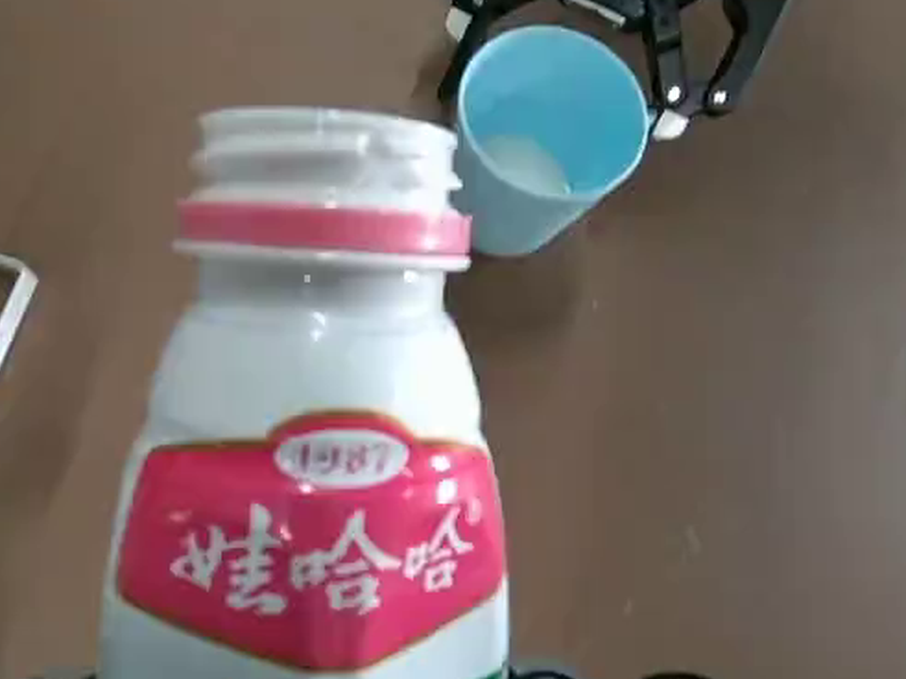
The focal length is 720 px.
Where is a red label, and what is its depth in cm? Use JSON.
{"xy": [316, 537], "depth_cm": 7.7}
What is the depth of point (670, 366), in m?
0.349
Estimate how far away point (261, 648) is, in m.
0.077
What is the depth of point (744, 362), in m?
0.354
